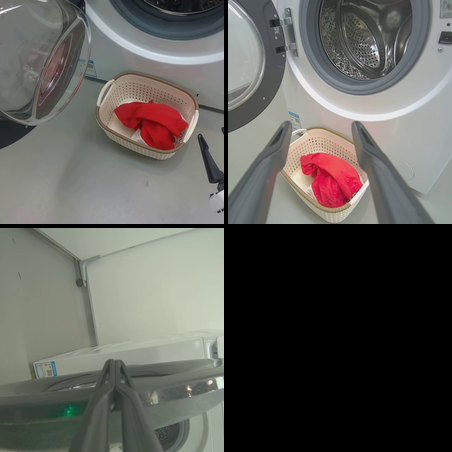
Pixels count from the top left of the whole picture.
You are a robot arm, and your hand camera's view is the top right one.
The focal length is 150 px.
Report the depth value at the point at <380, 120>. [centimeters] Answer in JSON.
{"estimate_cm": 42.2}
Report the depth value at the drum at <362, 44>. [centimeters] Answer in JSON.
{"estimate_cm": 71.7}
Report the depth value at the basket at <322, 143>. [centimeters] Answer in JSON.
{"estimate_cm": 57.9}
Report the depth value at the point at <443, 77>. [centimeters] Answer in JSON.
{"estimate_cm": 31.7}
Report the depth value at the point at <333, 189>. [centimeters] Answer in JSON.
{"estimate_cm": 39.0}
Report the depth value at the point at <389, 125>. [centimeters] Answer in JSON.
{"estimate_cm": 41.6}
